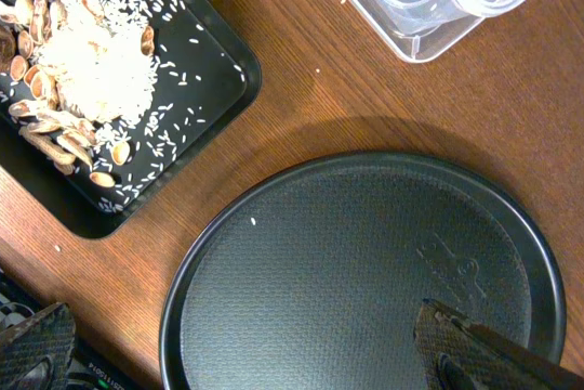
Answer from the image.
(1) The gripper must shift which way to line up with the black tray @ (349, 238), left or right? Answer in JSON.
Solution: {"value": "right"}
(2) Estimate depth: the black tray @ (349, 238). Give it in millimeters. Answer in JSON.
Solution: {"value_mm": 313}
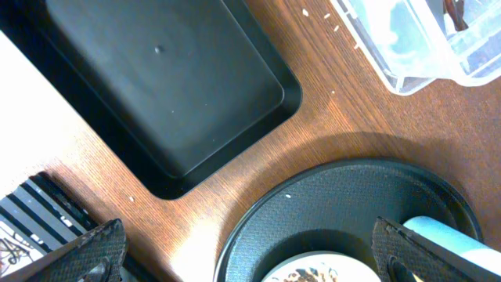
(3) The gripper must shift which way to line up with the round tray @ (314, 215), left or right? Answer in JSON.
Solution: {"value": "right"}
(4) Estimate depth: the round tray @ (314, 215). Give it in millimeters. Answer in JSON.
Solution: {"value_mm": 327}
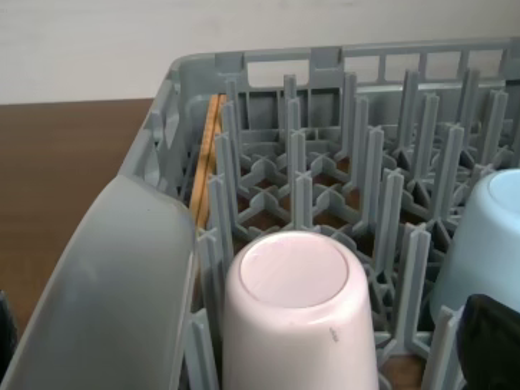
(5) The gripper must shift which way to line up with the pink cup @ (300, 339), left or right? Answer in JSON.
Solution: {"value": "right"}
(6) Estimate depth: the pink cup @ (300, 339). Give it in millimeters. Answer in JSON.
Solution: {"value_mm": 172}
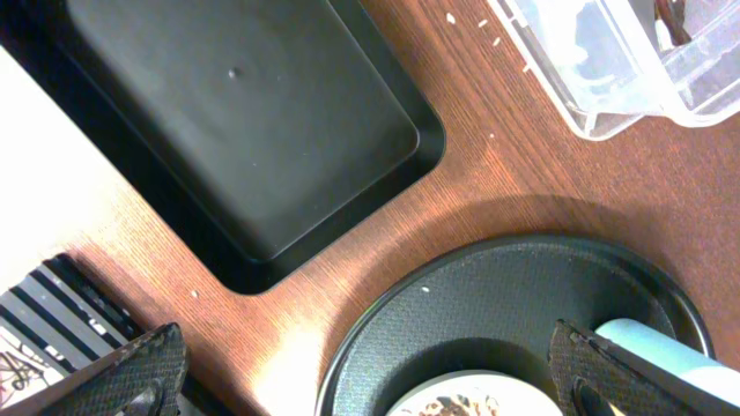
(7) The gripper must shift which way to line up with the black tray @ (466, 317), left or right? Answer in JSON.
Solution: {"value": "right"}
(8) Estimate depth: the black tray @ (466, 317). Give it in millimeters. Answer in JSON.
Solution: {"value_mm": 327}
